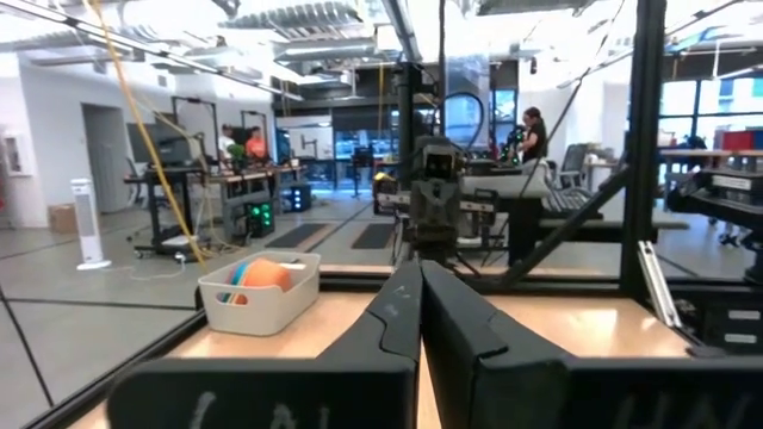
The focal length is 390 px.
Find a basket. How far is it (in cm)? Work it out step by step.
Position in the image: (258, 317)
Edges: (202, 293), (317, 293)
Span in the image = 317 − 202 = 115 px
Actual span ≈ 18.9 cm
Depth = focal length × actual span ÷ span in the image = 390 × 18.9 ÷ 115 = 64.1 cm
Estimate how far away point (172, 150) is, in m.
4.090
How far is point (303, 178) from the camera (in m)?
5.692
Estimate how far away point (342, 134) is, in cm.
559.6
